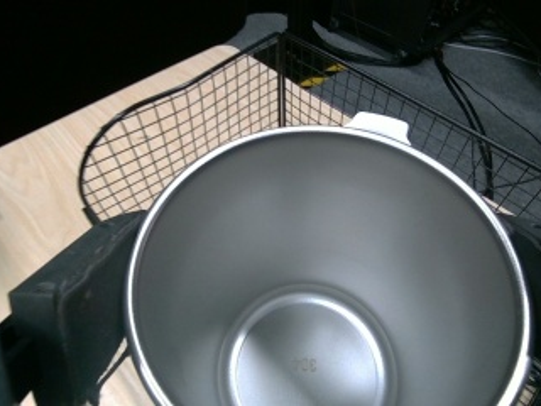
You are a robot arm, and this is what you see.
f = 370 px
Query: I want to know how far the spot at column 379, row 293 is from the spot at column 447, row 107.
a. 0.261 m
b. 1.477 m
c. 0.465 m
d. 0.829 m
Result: b
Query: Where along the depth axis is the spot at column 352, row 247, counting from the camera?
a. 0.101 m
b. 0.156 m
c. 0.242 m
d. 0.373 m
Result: a
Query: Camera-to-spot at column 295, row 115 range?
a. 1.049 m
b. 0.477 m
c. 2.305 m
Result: b
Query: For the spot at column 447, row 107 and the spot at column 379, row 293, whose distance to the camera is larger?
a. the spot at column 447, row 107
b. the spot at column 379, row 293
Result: a
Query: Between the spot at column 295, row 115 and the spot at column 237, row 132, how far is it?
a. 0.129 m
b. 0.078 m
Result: b
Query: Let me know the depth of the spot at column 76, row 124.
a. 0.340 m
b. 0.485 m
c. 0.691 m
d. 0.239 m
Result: b
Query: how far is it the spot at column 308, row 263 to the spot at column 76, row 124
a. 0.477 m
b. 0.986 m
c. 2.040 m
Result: a
